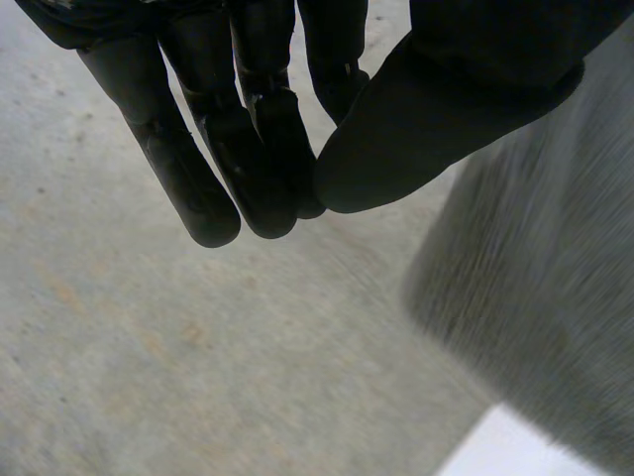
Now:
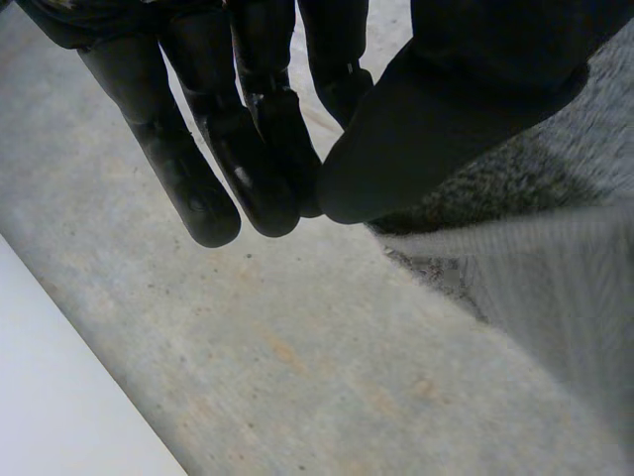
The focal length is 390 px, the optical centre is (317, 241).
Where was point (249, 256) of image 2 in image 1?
[41, 190]
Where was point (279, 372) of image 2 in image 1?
[56, 310]
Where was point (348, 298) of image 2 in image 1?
[137, 247]
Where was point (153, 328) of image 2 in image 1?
out of view
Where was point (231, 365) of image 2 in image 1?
[3, 300]
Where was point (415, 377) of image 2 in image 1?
[186, 324]
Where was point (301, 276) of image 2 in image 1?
[94, 219]
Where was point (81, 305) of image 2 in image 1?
out of view
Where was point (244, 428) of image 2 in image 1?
[8, 362]
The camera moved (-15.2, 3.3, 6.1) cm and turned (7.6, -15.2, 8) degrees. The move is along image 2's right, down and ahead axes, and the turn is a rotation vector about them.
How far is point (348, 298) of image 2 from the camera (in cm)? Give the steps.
In image 1: (137, 247)
Lens distortion: small
Corrected for the turn = (137, 247) rotated by (-7.6, 15.2, -8) degrees = (255, 313)
Shift in x = 255 − 348 = -93 px
Pixels from centre = 255 − 317 = -62 px
Depth = (focal length × move right − pixels from centre × move ahead) / shift = (390 × (-15.2) − (-62) × 6.1) / (-93) = (-5928 − (-378.2)) / (-93) = -5549.8 / (-93) = 59.7 cm
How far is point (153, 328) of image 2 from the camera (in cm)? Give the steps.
In image 1: out of view, so can't triangulate
Depth by eye ≈ 65.3 cm
